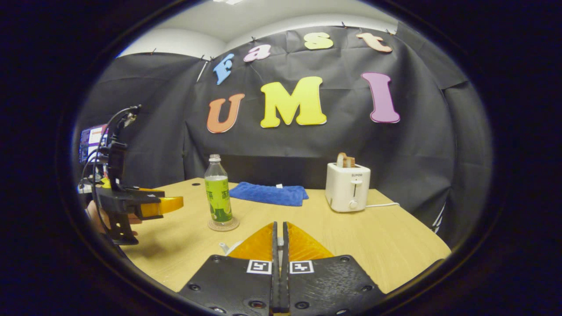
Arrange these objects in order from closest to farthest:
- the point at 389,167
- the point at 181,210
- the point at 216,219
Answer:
1. the point at 216,219
2. the point at 181,210
3. the point at 389,167

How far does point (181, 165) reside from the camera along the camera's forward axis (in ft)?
3.151

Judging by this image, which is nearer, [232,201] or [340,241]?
[340,241]

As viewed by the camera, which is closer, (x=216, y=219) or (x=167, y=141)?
(x=216, y=219)

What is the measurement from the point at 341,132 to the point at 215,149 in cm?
76.9

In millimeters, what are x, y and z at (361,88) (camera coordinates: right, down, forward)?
(389, -406, 511)

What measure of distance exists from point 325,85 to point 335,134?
12.02 inches

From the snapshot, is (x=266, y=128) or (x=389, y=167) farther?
(x=266, y=128)

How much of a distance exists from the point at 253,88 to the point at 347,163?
744 mm

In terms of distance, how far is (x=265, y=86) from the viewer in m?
0.733

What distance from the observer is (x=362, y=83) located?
0.504m

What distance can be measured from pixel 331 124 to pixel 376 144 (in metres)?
0.241

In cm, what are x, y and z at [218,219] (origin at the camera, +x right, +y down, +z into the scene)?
(-16.5, 16.9, 30.7)

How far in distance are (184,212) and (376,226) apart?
0.612 m

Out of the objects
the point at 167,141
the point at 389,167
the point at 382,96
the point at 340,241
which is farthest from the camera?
the point at 167,141

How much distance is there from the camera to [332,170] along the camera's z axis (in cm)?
50.2

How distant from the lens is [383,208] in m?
0.387

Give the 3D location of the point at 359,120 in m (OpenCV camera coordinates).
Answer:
(0.356, -0.215, 0.544)

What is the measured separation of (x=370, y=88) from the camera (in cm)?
47.9

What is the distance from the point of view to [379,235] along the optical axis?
0.787ft

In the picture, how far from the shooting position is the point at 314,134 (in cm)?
65.1

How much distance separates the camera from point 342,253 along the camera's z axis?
0.213 m

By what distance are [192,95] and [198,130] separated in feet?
1.629
